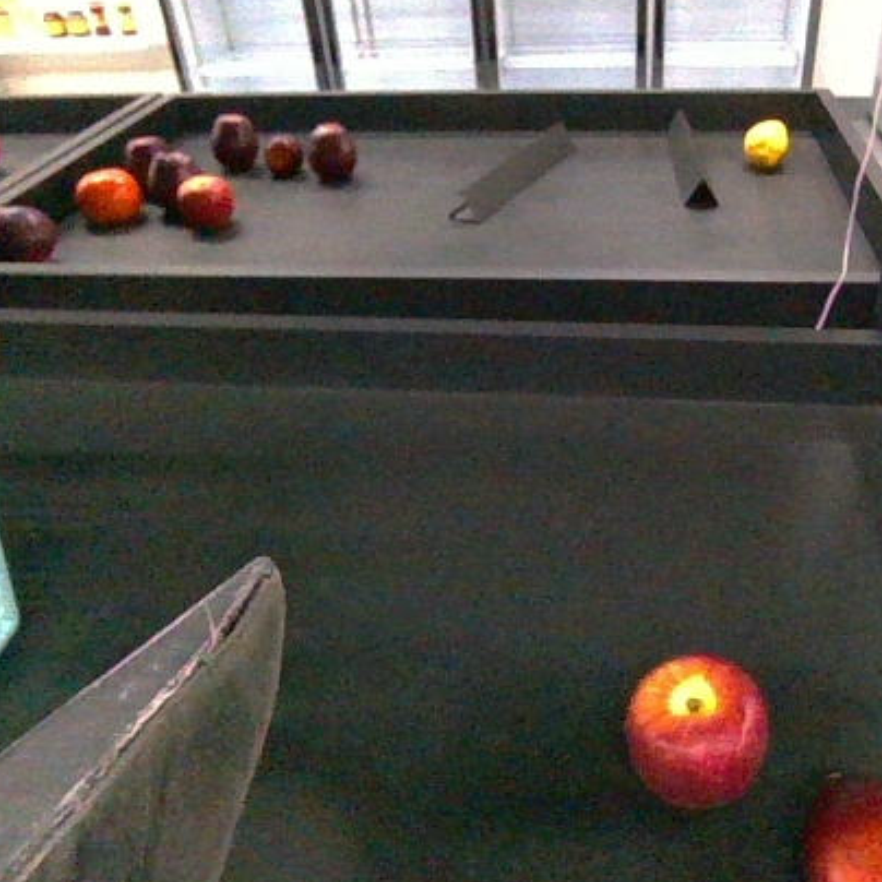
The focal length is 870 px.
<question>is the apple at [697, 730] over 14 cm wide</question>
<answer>No</answer>
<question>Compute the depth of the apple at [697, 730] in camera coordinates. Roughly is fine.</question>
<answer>48 cm</answer>
